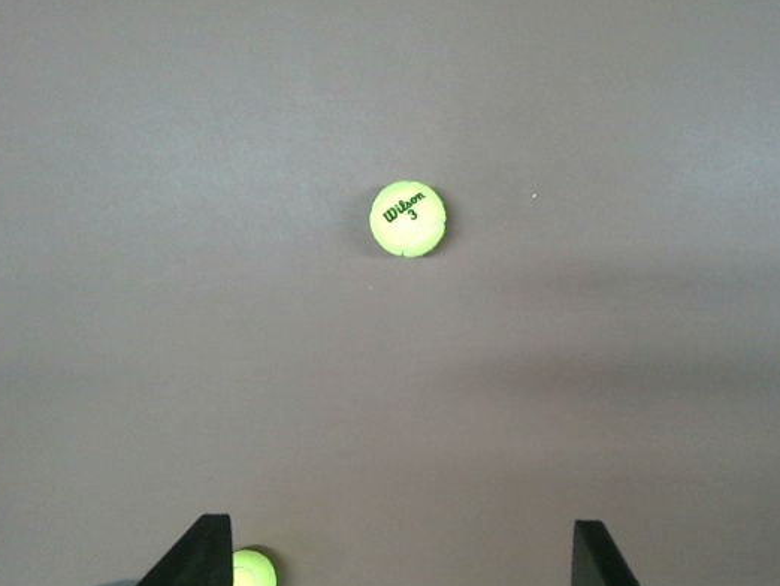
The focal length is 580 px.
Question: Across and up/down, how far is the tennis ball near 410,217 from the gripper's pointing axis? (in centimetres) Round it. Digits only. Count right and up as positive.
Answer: (-2, 13)

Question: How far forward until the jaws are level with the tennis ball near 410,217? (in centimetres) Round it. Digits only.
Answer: 35

